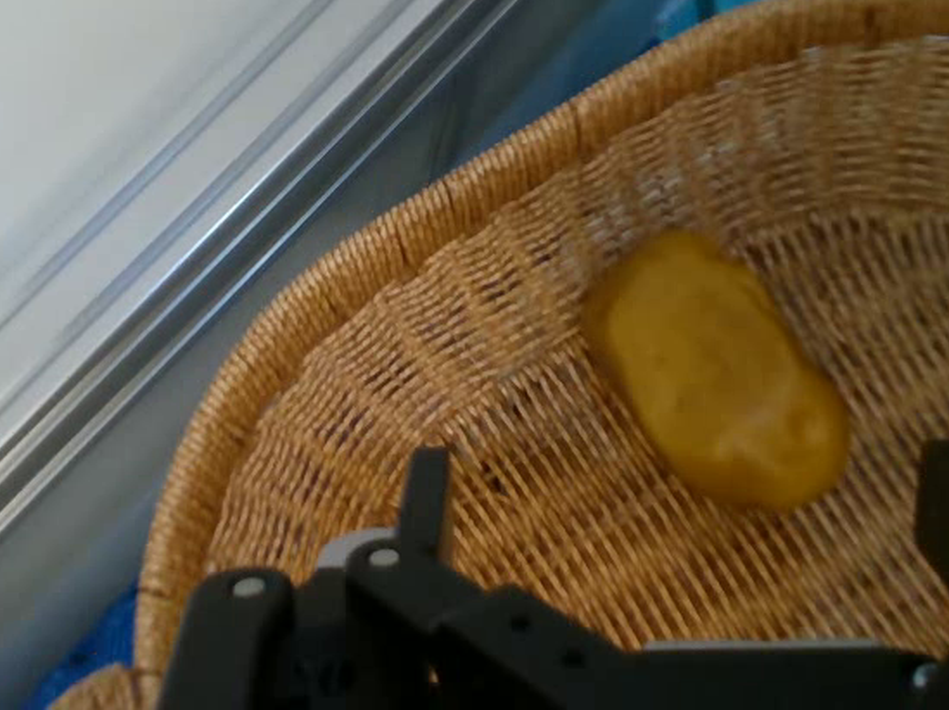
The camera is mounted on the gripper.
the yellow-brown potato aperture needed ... 0.053 m
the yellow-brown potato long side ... 0.092 m
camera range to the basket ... 0.318 m
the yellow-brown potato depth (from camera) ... 0.312 m
